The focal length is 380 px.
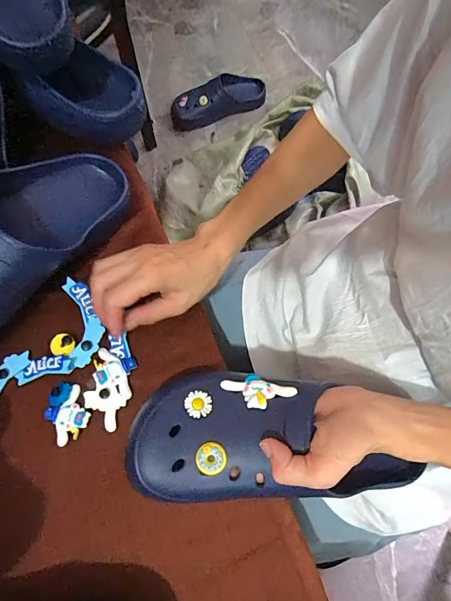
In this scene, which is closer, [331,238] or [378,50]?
[378,50]

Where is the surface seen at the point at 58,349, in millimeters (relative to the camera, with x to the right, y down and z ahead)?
(-173, 51, 392)

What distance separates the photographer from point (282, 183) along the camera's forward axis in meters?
0.408

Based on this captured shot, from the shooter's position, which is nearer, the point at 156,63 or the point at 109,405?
the point at 109,405

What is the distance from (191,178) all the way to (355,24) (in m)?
0.927

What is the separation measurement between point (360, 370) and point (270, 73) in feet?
4.202

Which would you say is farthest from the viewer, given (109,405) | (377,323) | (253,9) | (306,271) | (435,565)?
(253,9)

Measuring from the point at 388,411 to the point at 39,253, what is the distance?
0.318 m

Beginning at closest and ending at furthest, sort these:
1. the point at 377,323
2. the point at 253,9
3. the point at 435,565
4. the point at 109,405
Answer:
the point at 109,405 → the point at 377,323 → the point at 435,565 → the point at 253,9

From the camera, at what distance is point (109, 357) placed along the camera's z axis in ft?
1.271

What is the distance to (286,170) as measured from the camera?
40.6cm

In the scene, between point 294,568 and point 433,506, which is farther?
point 433,506

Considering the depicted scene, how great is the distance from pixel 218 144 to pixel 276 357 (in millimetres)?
910

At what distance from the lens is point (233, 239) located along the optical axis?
15.22 inches

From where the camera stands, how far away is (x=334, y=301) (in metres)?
0.457

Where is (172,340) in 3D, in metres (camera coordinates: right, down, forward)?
(-0.057, 0.043, 0.411)

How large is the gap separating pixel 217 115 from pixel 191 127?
0.094 meters

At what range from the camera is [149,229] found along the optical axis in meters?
0.445

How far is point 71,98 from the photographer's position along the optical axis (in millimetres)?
450

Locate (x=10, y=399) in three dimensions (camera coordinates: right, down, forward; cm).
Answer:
(-21.9, 10.1, 38.2)

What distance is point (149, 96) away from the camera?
4.326ft

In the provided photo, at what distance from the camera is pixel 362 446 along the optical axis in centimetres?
26.5

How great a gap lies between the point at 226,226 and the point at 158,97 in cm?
112.9
